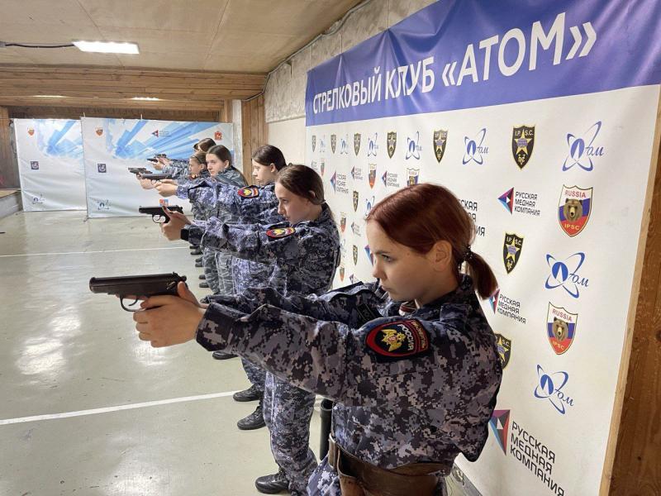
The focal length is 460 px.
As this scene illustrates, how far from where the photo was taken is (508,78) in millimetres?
1830

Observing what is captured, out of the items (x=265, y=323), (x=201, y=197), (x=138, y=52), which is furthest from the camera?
(x=138, y=52)

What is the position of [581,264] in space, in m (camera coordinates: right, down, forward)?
(0.83, 0.05, 1.52)

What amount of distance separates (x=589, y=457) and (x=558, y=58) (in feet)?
4.39

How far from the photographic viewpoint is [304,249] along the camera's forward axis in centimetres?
189

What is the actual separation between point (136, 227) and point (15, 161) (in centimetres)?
559

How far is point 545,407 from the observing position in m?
1.70

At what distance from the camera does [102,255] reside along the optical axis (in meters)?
6.50

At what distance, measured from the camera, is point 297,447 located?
1901 millimetres

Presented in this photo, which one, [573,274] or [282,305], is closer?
[282,305]

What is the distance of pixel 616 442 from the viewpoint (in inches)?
49.3

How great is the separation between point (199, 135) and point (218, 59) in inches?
151

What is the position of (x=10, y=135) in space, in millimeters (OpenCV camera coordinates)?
(-7867, -2751, 11297)

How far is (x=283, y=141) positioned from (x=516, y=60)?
17.1 feet

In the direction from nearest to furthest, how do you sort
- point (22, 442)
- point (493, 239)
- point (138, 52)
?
1. point (493, 239)
2. point (22, 442)
3. point (138, 52)

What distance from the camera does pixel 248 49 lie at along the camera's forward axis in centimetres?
546

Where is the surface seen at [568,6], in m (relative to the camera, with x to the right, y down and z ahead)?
(0.78, -0.80, 1.51)

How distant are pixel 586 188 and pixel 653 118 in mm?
290

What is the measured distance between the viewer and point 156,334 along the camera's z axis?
869 millimetres

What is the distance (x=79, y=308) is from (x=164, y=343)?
4.27 metres

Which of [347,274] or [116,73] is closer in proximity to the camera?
[347,274]

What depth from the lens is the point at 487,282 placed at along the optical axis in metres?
0.96

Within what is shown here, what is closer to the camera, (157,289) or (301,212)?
(157,289)
